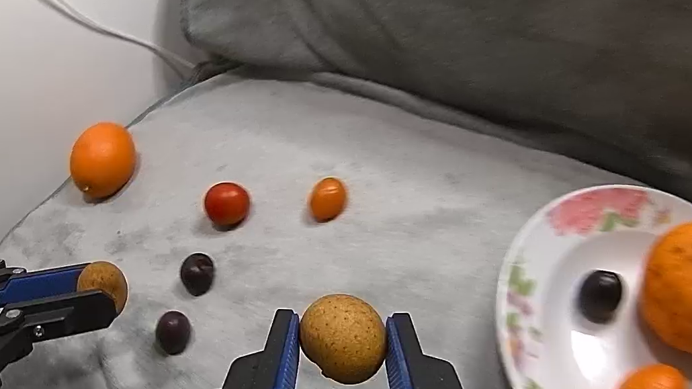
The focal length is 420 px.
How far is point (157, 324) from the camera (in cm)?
21.7
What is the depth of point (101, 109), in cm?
39.8
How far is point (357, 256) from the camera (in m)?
0.250
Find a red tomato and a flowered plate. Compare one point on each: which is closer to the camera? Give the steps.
Red tomato: at (228, 199), depth ≈ 27.7 cm
Flowered plate: at (568, 363), depth ≈ 17.2 cm
Compare the depths: 17.2 < 27.7
Closer: flowered plate
